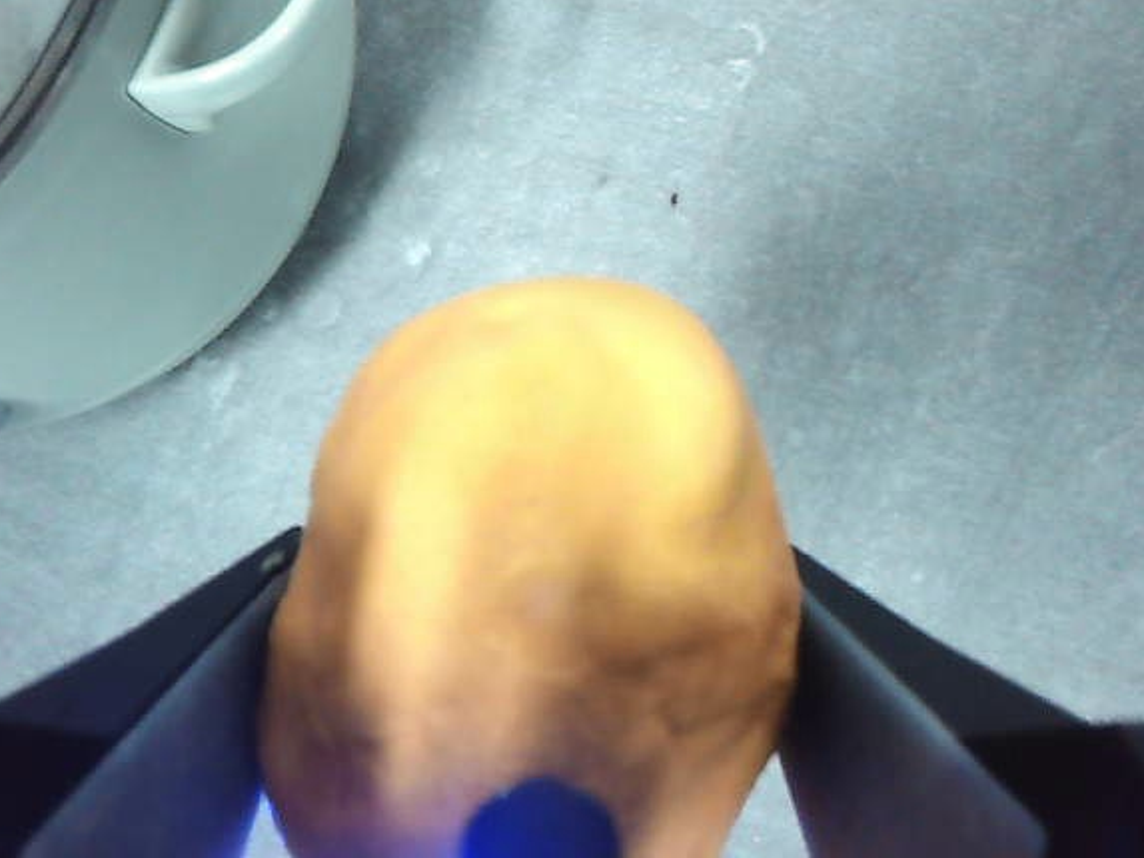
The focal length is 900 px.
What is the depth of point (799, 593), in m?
0.10
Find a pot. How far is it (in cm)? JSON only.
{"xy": [94, 162], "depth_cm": 19.5}
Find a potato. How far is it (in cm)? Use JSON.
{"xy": [542, 561], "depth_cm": 8.1}
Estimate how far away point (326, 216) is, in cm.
31.2
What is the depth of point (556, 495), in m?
0.08
